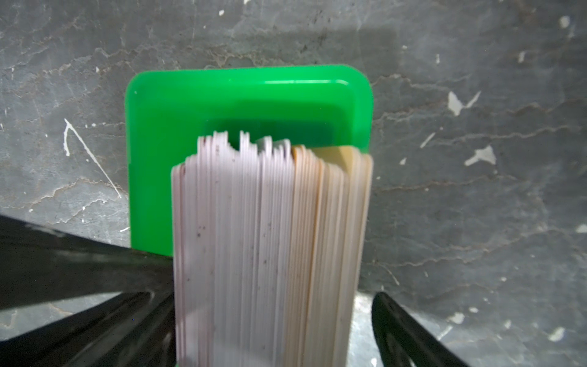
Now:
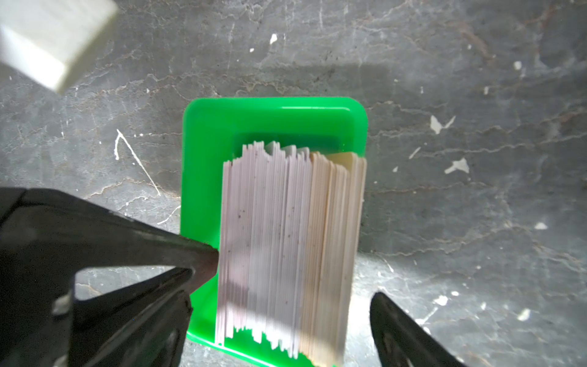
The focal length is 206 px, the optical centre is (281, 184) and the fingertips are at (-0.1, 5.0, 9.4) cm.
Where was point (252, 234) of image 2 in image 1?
[217, 259]
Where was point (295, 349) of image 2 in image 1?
out of view
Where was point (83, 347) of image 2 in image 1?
out of view
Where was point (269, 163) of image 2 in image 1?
[235, 163]
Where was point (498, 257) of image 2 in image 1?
[528, 267]
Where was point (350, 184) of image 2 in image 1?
[348, 193]
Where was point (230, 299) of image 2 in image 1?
[191, 341]
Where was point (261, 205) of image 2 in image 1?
[226, 221]
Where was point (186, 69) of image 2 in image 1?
[142, 40]
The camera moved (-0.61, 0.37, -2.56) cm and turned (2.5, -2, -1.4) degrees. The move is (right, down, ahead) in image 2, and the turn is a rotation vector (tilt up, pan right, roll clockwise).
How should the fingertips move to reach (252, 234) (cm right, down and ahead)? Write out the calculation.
Same point in image 1: (217, 259)
Lens distortion: small
With the camera's turn undone = (217, 259) rotated by (-2.5, 2, 1.4) degrees = (222, 267)
Parallax in y = 267 - 234 = 33 px
Pixels from centre = 267 - 184 = 83 px
Depth = (focal length · move down - pixels from centre · move ahead) / parallax = (206 · 0.37 - 83 · (-2.56)) / 33 = (76.22 - (-212.48)) / 33 = 288.7 / 33 = 8.7 cm
Right of the camera = (x - centre x) · depth / focal length = (252 - 281) · 8.7 / 206 = -1.2 cm
Down from the camera = (y - centre y) · depth / focal length = (234 - 184) · 8.7 / 206 = 2.1 cm
From the fingertips = (right, down, depth) - fingertips = (-1.2, 2.1, 8.7) - (-0.1, 5.0, 9.4) = (-1.1, -2.9, -0.7) cm
Between the fingers? no
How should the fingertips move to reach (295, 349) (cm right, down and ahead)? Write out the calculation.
Same point in image 1: out of view, so can't triangulate
Estimated depth ≈ 9.3 cm
Right of the camera ≈ 0.7 cm
Down from the camera ≈ 7.0 cm
From the fingertips = (right, down, depth) - fingertips = (0.7, 7.0, 9.3) - (-0.1, 5.0, 9.4) = (0.8, 2.0, -0.1) cm
Between the fingers? maybe
